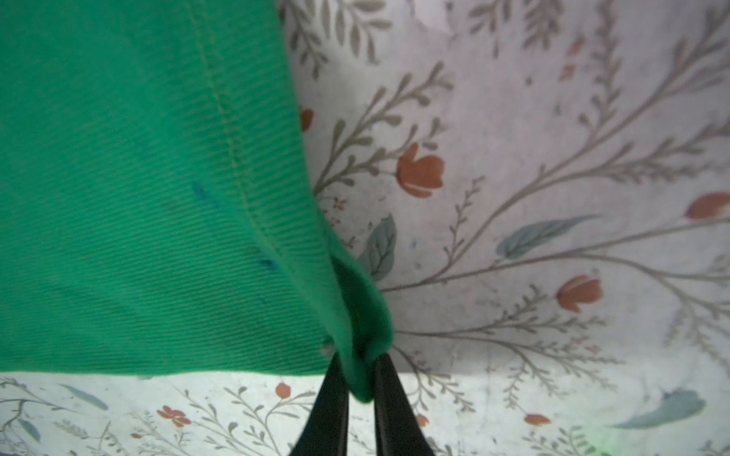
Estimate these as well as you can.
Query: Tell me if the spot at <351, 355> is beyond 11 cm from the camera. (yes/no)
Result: No
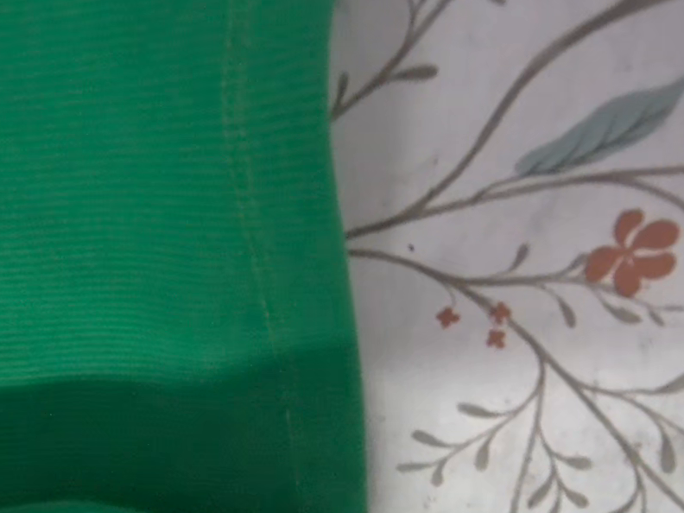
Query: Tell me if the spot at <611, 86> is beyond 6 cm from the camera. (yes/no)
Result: Yes
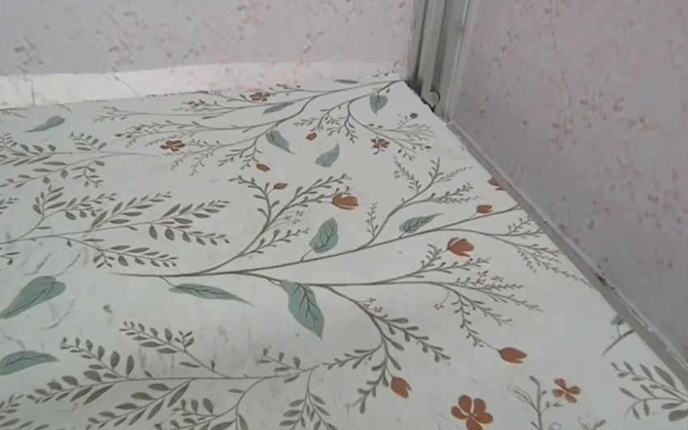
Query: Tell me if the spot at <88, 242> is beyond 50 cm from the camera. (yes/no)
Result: No
